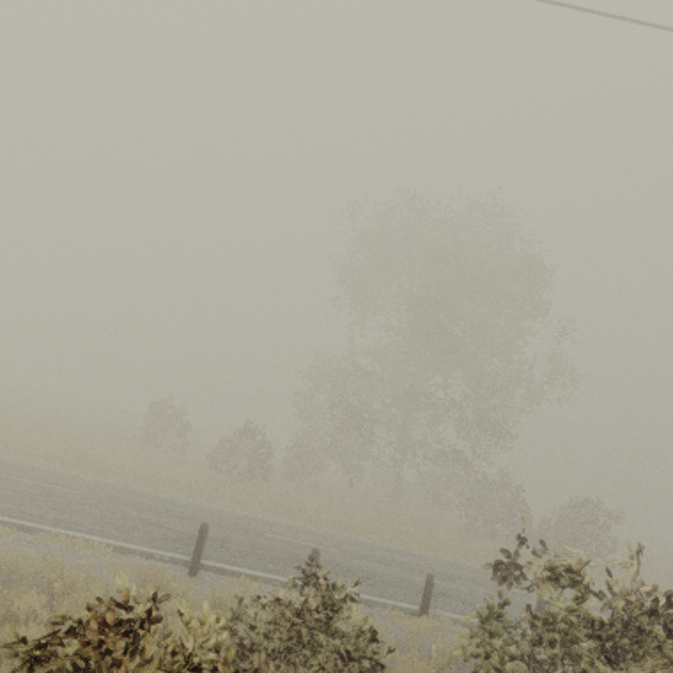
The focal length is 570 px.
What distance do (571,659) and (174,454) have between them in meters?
25.9

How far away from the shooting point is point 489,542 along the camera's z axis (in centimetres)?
2672

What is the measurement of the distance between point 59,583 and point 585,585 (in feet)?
24.1

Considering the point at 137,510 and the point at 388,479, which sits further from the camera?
the point at 388,479

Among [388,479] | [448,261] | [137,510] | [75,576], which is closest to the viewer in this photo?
[75,576]

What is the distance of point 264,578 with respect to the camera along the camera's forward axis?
485 inches

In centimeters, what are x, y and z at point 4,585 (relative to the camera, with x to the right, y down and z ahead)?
(-525, 393, 846)

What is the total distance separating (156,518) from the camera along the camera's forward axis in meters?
14.5

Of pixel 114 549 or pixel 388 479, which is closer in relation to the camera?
pixel 114 549

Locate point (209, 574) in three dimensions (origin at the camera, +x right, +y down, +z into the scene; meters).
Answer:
(-2.73, 5.04, 11.78)

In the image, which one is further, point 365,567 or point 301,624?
point 365,567

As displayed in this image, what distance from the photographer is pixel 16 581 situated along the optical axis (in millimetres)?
8711

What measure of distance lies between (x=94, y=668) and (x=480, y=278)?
28161 mm

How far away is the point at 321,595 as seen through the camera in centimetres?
688

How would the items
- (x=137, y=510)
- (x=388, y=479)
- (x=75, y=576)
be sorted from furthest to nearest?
(x=388, y=479)
(x=137, y=510)
(x=75, y=576)

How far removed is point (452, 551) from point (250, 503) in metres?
8.23

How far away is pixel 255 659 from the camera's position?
3750mm

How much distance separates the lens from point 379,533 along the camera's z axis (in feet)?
75.4

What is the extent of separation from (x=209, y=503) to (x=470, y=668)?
11.3 meters
